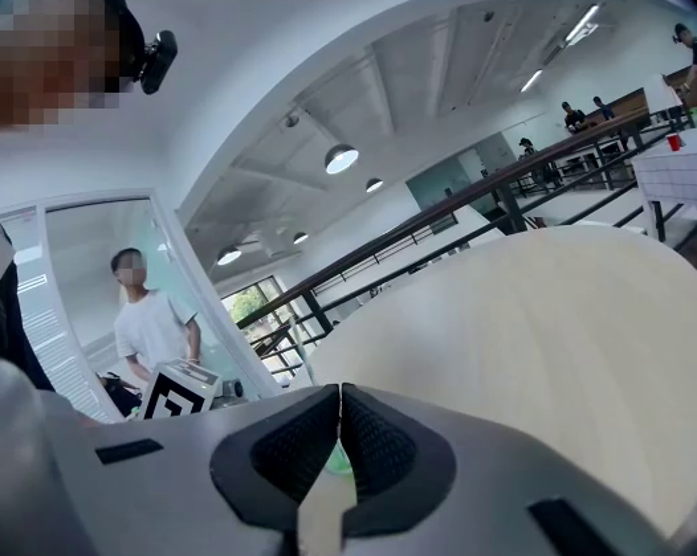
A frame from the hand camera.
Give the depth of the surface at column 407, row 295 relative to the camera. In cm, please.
It's about 72.1cm away.
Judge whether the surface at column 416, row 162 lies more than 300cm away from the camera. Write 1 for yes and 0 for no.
1
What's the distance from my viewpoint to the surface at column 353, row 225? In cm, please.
That's 640.0cm.
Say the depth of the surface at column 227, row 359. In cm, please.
It's roughly 133.0cm from the lens.
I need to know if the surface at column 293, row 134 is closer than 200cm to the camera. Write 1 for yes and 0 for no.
0
